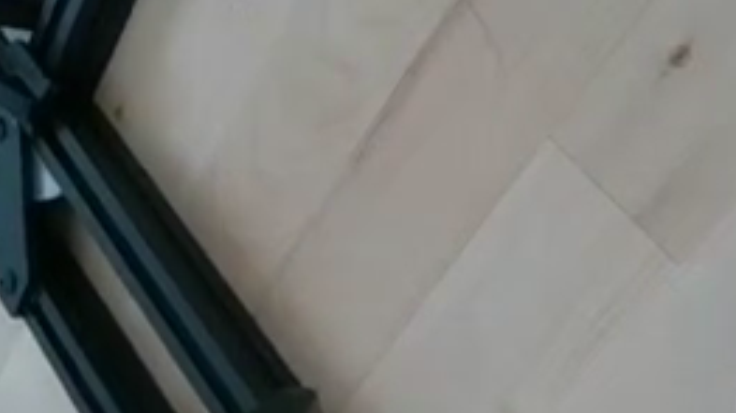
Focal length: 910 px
> Which is closer to where the photo was taken from, point (377, 122) or point (130, 259)?
point (377, 122)
> From the viewpoint of this shot, is point (9, 102) under 8 inches away?
No.
> need distance point (664, 397) to point (130, 259)
Answer in inches.
7.1
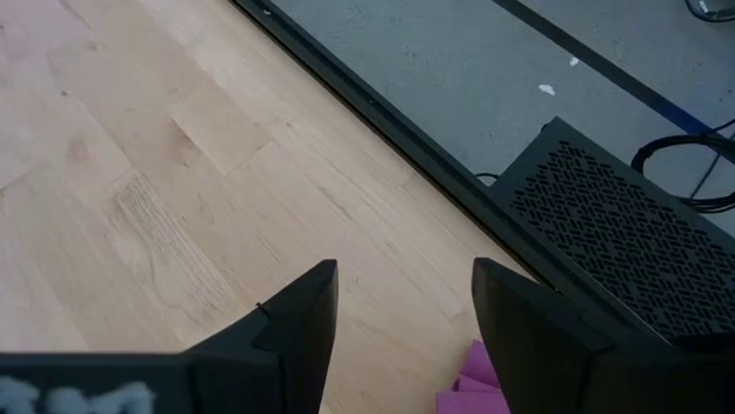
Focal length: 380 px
> Which is closer to where the photo was taken from, point (556, 39) or point (198, 129)?
point (198, 129)
> From the viewpoint of this shot, is point (680, 149) under 100 inches away?
Yes.
> need distance point (264, 313) to point (680, 149)
Answer in inches.
63.0
